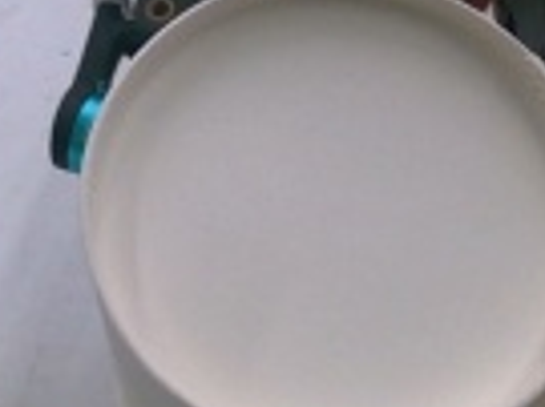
Question: Work out how far the surface at (x=300, y=6) is from the camera's viewpoint. A rough figure will do.
Answer: I'd say 11 cm.

Question: Work out how far the surface at (x=232, y=151) is from the camera's viewpoint. A rough figure will do.
Answer: I'd say 11 cm.

Question: Work out how far the surface at (x=10, y=348) is from the camera's viewpoint. A rough figure will do.
Answer: I'd say 25 cm.

Question: Work out how far the surface at (x=300, y=74) is from the camera's viewpoint. A rough figure will do.
Answer: I'd say 11 cm.

Question: Work out how far the surface at (x=482, y=118) is from the camera's viewpoint. A rough figure will do.
Answer: I'd say 11 cm.

Question: Work out how far the surface at (x=518, y=171) is from the camera's viewpoint. A rough figure will do.
Answer: I'd say 11 cm.

